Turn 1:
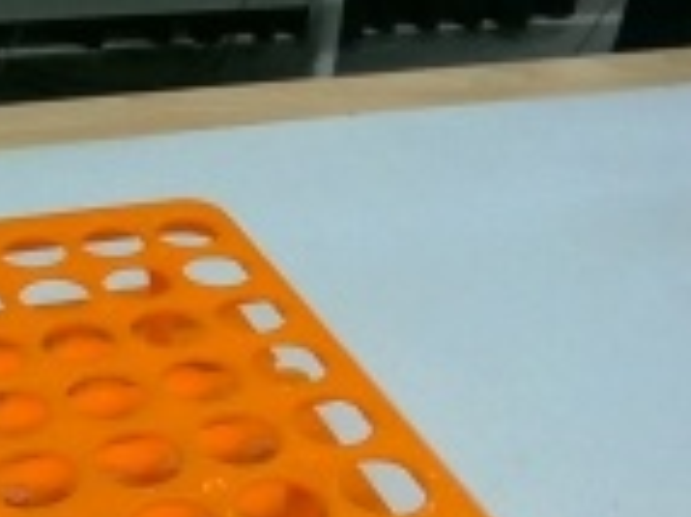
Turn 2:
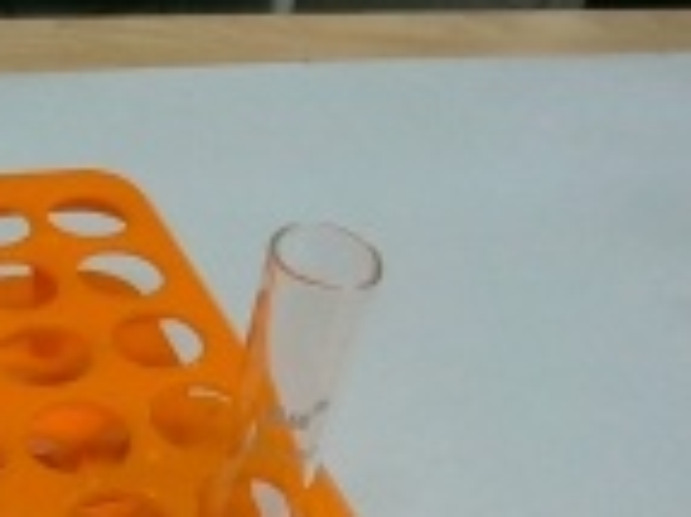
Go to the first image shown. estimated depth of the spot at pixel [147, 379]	24 cm.
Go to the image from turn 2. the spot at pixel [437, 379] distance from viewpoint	29 cm.
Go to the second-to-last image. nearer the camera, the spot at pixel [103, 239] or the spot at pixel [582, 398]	The spot at pixel [103, 239].
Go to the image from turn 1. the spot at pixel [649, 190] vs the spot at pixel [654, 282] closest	The spot at pixel [654, 282].
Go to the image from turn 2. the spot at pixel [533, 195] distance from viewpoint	40 cm.
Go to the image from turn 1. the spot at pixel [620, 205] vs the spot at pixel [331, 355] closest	The spot at pixel [331, 355].
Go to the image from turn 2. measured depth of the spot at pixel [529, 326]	32 cm.
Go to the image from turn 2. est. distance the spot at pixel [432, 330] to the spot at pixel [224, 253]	7 cm.
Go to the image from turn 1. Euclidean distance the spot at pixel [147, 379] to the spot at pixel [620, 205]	29 cm.
